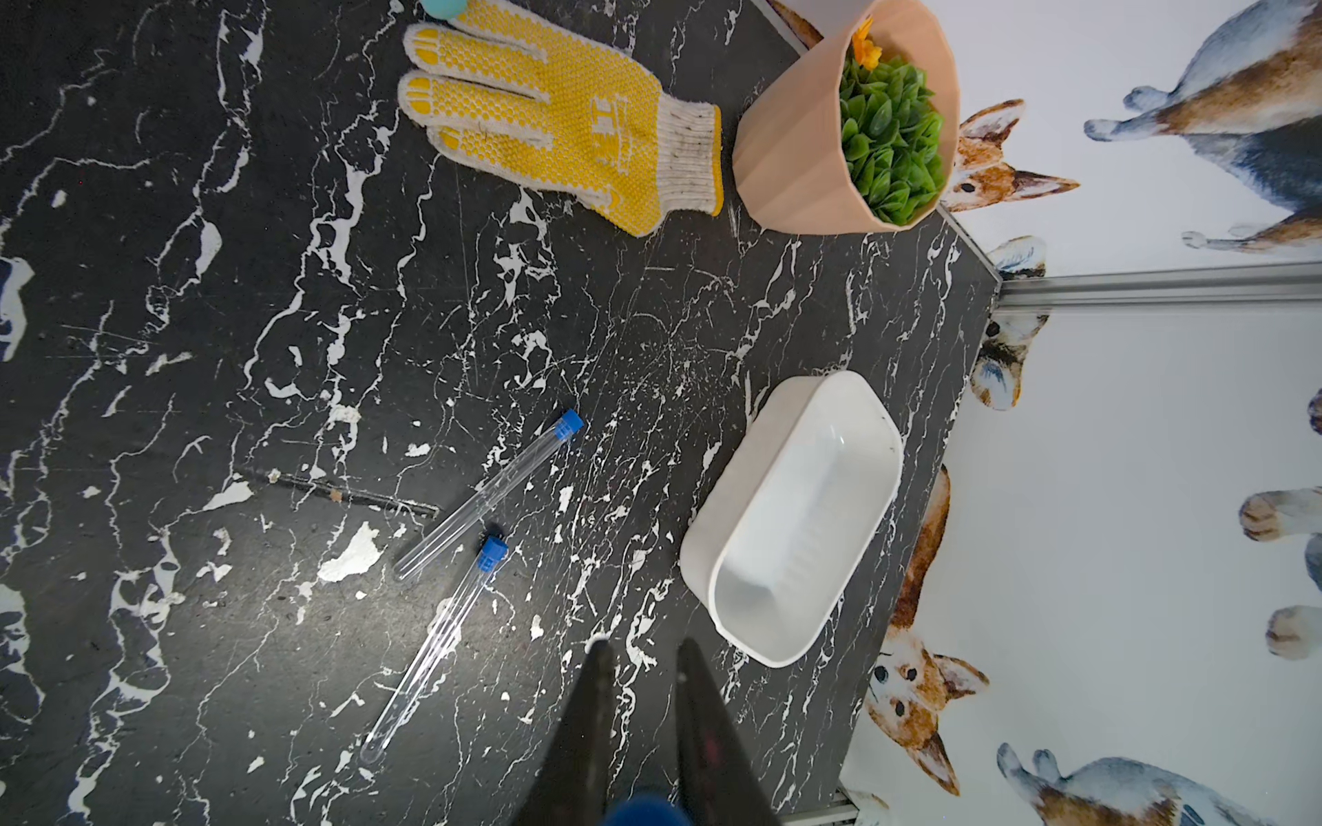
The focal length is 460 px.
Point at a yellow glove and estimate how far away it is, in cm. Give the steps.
Location: (585, 130)
Edge pixels: (405, 47), (721, 189)
Apparent span = sqrt((721 - 405)**2 + (189 - 47)**2) = 346 px
Real span ~ 23.0 cm
Distance from the camera = focal length * real span / apparent span = 460 * 23.0 / 346 = 30.6 cm
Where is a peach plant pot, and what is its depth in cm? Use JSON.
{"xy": [801, 196], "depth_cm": 33.8}
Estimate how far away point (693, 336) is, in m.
0.40
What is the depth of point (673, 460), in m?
0.41
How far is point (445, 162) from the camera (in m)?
0.29
